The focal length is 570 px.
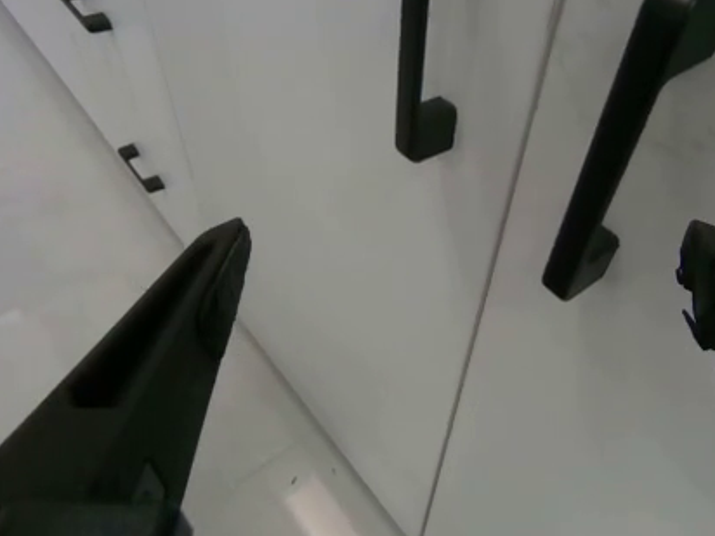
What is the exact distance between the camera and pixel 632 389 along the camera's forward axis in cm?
18.9

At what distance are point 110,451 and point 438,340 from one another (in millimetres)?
243

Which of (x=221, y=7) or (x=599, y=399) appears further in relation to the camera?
(x=221, y=7)

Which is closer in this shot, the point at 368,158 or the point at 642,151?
the point at 642,151

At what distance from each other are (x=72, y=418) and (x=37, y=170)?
116.4 centimetres

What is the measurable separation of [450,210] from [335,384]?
311 mm

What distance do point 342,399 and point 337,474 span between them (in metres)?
0.22

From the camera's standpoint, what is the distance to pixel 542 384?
23.7 cm

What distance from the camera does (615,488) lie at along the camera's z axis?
0.738 ft

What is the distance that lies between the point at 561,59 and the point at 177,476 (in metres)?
0.14

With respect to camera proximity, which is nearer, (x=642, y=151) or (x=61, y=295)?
(x=642, y=151)

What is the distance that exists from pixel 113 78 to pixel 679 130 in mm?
774

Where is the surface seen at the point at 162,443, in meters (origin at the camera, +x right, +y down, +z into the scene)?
(-0.028, 0.025, 0.085)

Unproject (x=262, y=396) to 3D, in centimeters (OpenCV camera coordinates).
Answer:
(-12.3, 17.0, 77.6)

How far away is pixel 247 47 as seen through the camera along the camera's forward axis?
0.34 m

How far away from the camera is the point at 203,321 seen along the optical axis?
100 mm

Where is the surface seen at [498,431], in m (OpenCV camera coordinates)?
(0.074, 0.085, 0.291)

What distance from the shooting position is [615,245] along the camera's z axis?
0.16 metres

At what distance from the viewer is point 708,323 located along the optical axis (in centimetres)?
10.0

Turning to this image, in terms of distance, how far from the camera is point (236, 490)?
0.70 meters

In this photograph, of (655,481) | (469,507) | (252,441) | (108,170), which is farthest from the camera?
(108,170)

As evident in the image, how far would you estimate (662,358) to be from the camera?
0.559 feet

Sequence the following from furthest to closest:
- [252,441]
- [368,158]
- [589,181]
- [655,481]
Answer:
1. [252,441]
2. [368,158]
3. [655,481]
4. [589,181]
